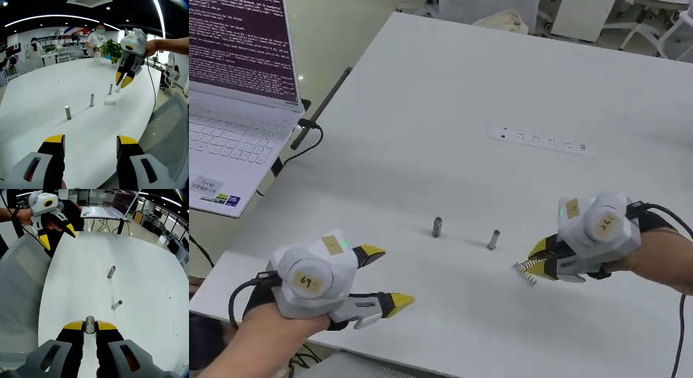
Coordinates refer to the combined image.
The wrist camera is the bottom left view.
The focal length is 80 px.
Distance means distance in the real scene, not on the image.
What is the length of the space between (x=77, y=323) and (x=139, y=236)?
10.693 ft

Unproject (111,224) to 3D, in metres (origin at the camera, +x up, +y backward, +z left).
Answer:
(2.143, -2.450, -0.680)

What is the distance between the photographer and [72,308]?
23.7 centimetres

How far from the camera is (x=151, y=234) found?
2976 millimetres

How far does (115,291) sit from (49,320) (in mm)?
235

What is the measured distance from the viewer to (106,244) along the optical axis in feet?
1.360

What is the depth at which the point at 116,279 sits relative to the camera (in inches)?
12.07

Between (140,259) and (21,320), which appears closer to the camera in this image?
(21,320)

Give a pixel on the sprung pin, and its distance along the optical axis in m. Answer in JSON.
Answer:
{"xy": [111, 271], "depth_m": 0.269}

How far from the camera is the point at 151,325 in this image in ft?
0.743

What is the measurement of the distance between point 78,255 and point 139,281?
0.930 feet

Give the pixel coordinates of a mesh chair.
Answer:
(14, 307)

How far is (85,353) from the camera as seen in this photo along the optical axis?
0.567ft

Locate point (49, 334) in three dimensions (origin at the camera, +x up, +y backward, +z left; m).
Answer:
(-0.152, -0.185, 0.130)

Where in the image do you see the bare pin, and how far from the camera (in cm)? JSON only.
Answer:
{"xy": [116, 304], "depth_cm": 21.2}

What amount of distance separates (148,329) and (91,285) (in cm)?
26.6

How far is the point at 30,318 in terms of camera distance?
23.0cm

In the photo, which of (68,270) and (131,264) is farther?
(131,264)

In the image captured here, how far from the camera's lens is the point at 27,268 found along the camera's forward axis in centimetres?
22.9

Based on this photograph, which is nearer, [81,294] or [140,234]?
[81,294]
